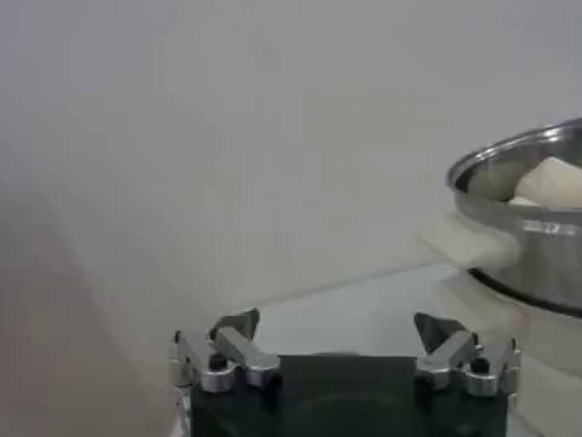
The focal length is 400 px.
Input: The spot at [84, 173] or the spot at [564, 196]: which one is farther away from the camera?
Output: the spot at [84, 173]
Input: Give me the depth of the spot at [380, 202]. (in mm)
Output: 647 mm
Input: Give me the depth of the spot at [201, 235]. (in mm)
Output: 691 mm
